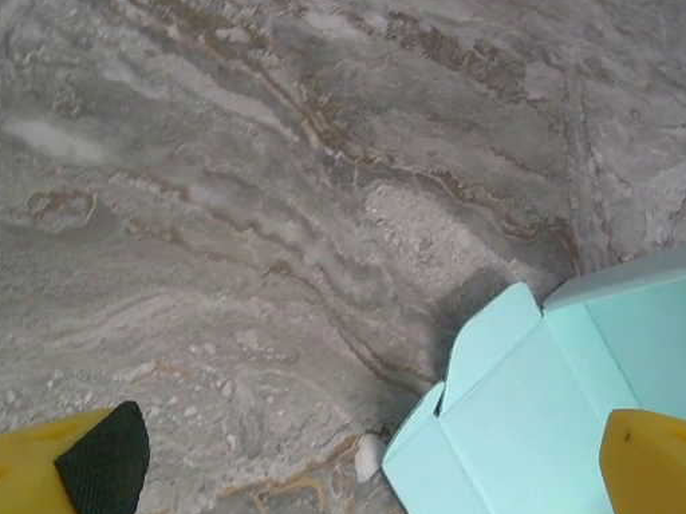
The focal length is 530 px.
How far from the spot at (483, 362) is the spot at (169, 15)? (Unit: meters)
0.22
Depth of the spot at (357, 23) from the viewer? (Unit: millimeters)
293
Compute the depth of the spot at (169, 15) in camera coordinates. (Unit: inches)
9
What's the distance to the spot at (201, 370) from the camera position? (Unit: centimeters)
20
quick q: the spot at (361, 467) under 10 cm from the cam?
no
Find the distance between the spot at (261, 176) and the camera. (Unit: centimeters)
24
